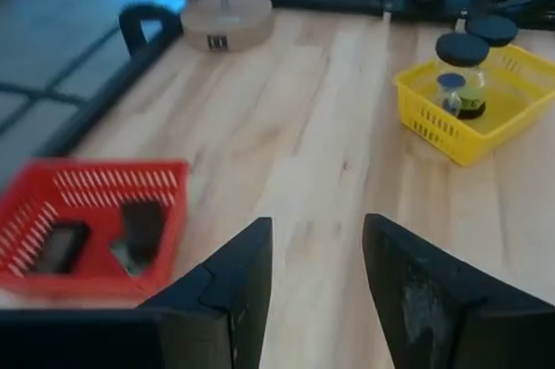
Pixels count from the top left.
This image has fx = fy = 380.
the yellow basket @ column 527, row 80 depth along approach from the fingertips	32 centimeters
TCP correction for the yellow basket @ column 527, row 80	right by 25 centimeters, then up by 0 centimeters
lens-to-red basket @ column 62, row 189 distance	34 centimeters
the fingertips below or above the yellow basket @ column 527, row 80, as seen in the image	below
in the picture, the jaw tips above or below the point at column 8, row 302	above
